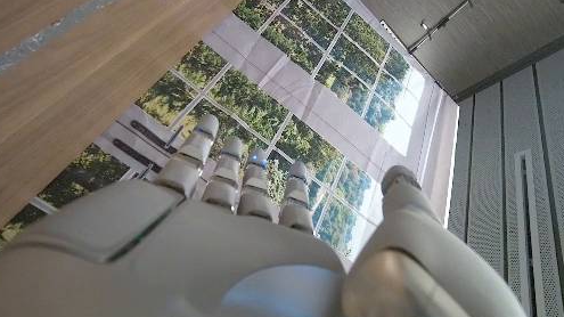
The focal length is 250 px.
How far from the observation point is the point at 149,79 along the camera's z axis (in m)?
0.54

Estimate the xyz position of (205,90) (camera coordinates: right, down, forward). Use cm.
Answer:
(-17.9, -14.9, 61.6)

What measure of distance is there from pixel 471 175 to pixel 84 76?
1.97 m

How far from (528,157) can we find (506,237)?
0.46m

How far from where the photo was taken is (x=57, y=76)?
0.32m

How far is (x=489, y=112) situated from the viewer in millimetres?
1743

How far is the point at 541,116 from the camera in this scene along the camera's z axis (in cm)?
138.8

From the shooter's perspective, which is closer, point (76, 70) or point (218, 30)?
point (76, 70)

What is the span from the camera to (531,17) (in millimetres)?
1492

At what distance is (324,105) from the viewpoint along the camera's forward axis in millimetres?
747

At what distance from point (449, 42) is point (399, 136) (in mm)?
1466

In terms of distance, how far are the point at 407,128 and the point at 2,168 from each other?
0.96m

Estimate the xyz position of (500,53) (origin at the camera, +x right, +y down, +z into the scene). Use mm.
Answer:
(1572, -699, 1707)

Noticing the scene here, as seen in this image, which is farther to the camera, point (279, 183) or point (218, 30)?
point (218, 30)

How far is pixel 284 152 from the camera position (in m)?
0.65

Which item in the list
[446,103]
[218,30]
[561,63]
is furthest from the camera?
[561,63]

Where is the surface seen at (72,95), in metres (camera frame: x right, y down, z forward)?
(-0.280, -0.079, 0.360)

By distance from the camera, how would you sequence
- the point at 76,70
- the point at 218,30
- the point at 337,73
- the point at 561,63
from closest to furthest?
the point at 76,70 < the point at 218,30 < the point at 337,73 < the point at 561,63

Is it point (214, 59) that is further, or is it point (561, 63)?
point (561, 63)

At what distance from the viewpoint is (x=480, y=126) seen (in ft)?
5.72

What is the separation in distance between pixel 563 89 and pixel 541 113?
6.43 inches

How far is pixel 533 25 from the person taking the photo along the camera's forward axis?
1.52 m

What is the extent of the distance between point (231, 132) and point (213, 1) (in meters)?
0.27
